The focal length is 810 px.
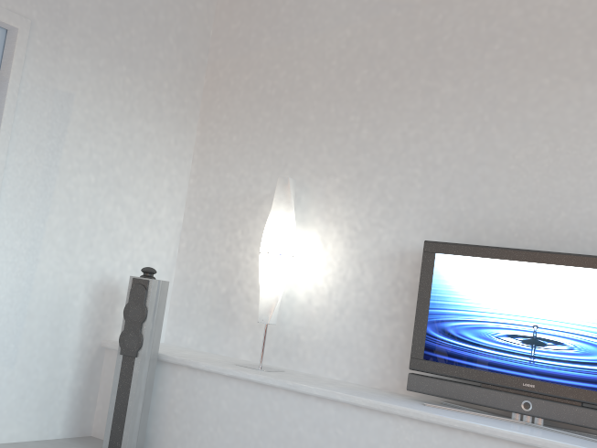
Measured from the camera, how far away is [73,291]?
17.2 feet

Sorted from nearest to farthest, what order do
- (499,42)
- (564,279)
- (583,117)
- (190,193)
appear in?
1. (564,279)
2. (583,117)
3. (499,42)
4. (190,193)

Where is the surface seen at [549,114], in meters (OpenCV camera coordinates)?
(1.45, -0.64, 4.80)

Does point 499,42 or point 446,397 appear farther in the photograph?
point 499,42

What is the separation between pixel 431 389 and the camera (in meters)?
4.67

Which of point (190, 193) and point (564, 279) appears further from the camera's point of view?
point (190, 193)

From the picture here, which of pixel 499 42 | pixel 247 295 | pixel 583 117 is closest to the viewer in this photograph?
pixel 583 117

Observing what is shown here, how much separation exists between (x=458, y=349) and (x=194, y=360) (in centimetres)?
161

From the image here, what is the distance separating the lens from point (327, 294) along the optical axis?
5383 mm

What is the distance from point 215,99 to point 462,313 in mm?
2600

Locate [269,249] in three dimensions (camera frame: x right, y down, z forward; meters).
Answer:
(-0.19, 0.16, 5.19)

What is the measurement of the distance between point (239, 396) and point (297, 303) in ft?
2.78

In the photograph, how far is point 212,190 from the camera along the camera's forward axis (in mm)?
6023

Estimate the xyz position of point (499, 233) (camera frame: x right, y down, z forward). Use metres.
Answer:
(1.17, 0.05, 4.85)

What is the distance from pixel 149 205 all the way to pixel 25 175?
3.73 feet

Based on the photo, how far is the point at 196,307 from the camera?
5.94 m

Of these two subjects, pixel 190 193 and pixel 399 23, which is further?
pixel 190 193

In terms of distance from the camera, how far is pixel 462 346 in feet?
15.1

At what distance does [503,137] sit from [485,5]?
870mm

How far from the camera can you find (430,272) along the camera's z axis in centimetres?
478

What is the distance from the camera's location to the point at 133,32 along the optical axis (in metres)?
5.54

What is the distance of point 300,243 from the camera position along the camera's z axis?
555cm

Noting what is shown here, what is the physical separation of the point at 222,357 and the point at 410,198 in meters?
1.67
